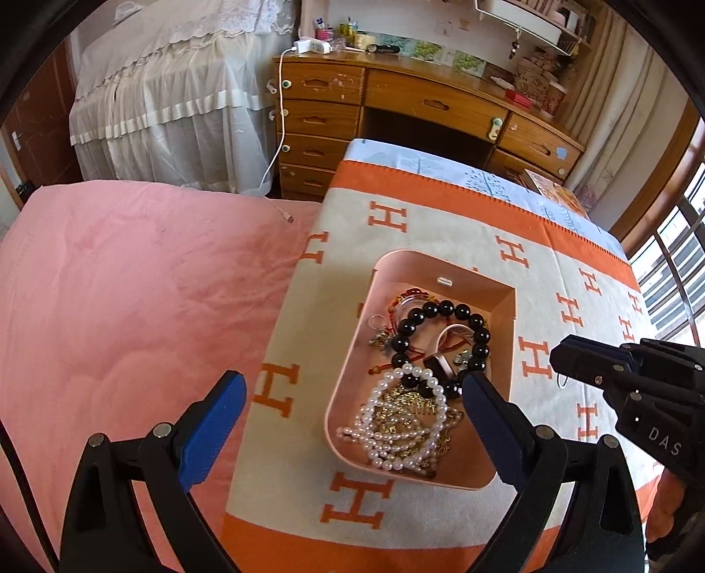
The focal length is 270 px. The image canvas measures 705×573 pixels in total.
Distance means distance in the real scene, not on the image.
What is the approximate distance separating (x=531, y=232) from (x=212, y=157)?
1187 millimetres

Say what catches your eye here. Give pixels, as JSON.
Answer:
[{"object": "glossy black bead bracelet", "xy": [440, 308]}, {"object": "white pearl strand", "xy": [396, 440]}]

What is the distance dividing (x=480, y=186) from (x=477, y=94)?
1.870 ft

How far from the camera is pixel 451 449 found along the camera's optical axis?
0.18m

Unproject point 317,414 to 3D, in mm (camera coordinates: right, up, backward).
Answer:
(-26, -89, -197)

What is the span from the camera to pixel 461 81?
2.212 ft

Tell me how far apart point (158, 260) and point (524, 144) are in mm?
1124

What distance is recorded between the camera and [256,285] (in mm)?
399

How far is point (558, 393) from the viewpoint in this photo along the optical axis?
21.6cm

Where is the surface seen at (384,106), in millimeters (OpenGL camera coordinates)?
(115, 664, -760)

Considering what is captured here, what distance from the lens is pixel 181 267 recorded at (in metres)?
0.40

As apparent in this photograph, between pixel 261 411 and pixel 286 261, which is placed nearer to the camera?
pixel 261 411

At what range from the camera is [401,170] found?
37.1 centimetres

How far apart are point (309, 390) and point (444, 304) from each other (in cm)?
13.6

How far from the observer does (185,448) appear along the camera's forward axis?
6.1 centimetres

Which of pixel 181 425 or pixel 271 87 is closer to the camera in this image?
pixel 181 425

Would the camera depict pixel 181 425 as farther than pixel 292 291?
No

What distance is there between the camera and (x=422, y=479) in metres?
0.17
